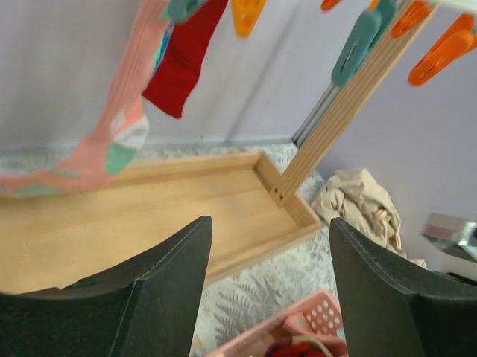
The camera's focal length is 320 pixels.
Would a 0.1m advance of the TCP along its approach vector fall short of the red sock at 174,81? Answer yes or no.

Yes.

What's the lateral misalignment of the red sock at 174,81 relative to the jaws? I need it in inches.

Roughly 5.7in to the left.

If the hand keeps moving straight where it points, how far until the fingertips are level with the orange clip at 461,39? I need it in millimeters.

Something like 140mm.

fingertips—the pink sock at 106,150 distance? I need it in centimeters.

Distance is 30.5cm.

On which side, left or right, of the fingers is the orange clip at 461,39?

Looks like right.

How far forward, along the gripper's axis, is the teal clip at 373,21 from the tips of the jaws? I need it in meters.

Approximately 0.118m.

